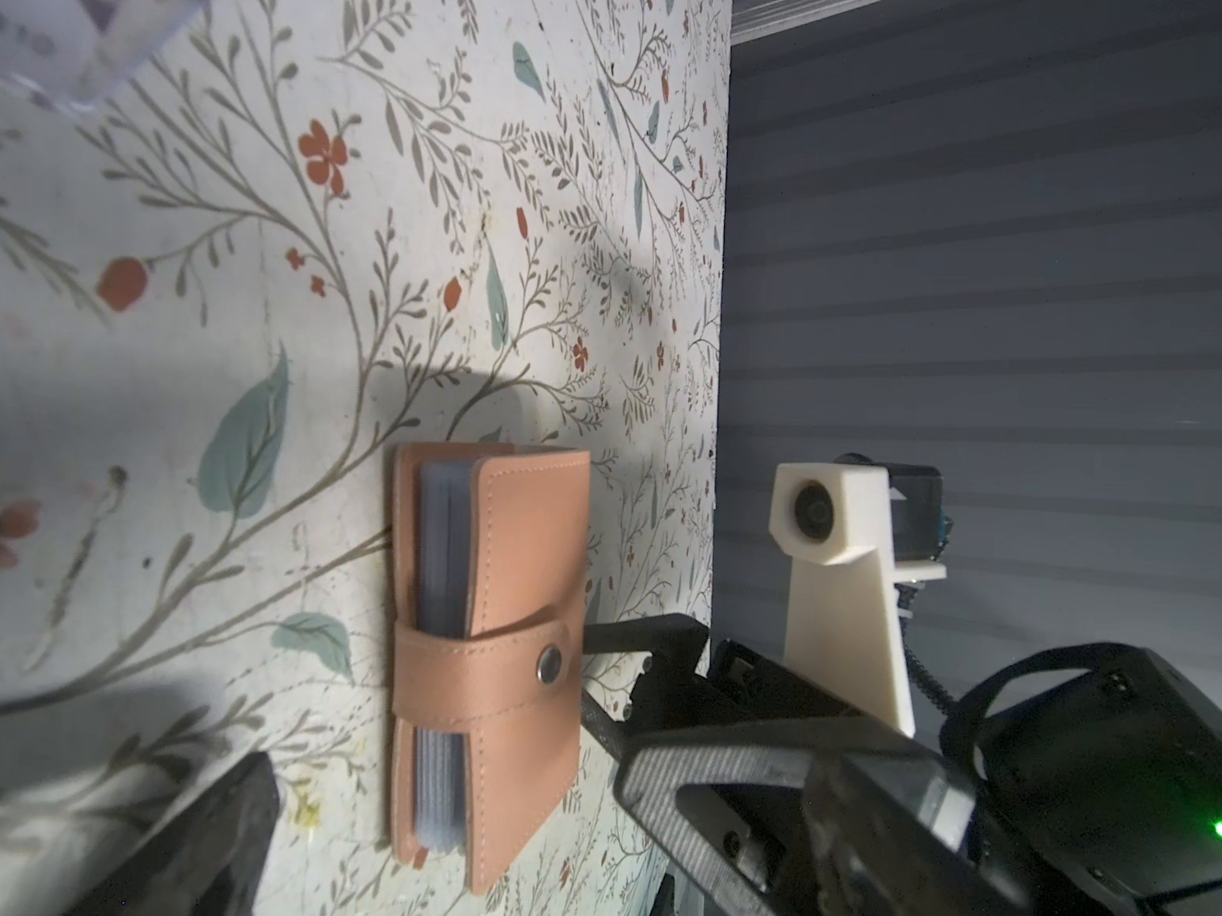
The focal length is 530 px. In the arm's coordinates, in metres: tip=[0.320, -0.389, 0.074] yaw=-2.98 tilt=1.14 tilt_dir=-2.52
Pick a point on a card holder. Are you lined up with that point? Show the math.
Card holder: pixel (493, 687)
Where the gripper would land, going straight down: (311, 713)
Gap right in the picture ≈ 0.029 m
Gap up in the picture ≈ -0.001 m
Picture right, in the arm's axes = (cos(yaw), sin(yaw)) = (cos(-2.98), sin(-2.98)) = (-0.987, -0.161)
Picture up, in the arm's axes = (-sin(yaw), cos(yaw)) = (0.161, -0.987)
Move = gap right × picture right + gap up × picture up = 0.029 × (-0.987, -0.161) + (-0.001) × (0.161, -0.987) = (-0.029, -0.004) m
Goal = tip + move = (0.320, -0.389) + (-0.029, -0.004) = (0.291, -0.393) m
Length of the move = √((-0.029)² + (-0.004)²) = 0.029 m
Lined up (within 0.02 m)? 0.029 ≥ 0.02, so no
